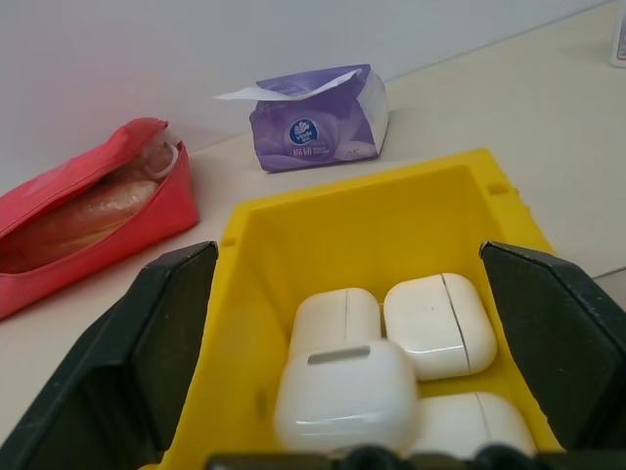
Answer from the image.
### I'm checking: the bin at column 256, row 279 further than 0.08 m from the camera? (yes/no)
Yes

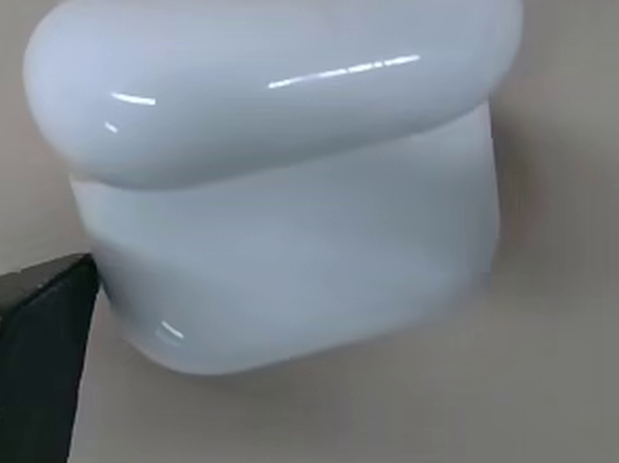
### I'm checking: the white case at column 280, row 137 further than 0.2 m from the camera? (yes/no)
No

